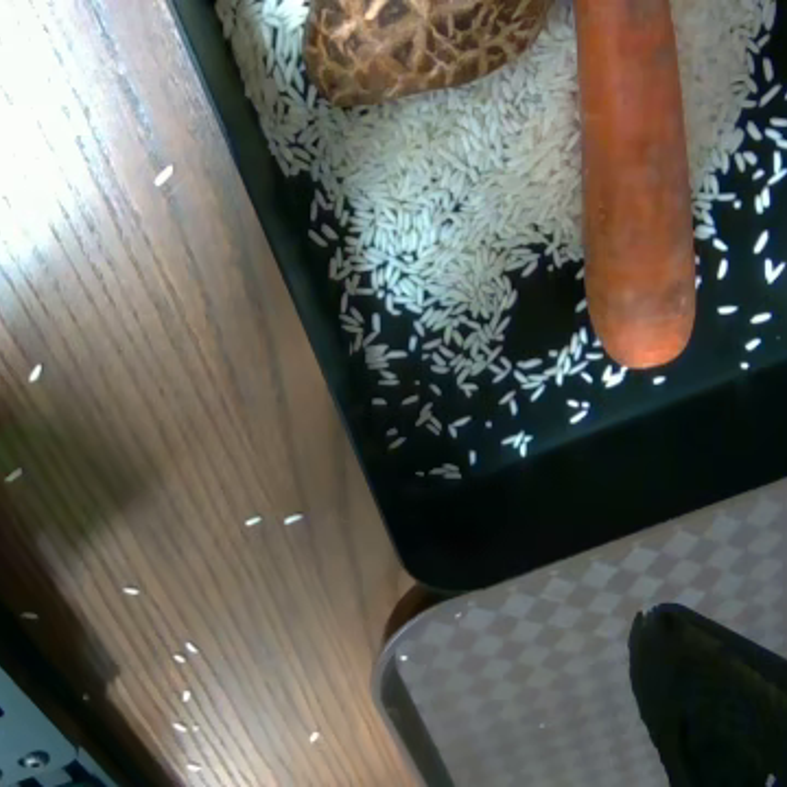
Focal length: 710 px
Q: Fingertips to the carrot near (639, 269): how far? No need to be exact.
A: 0.15 m
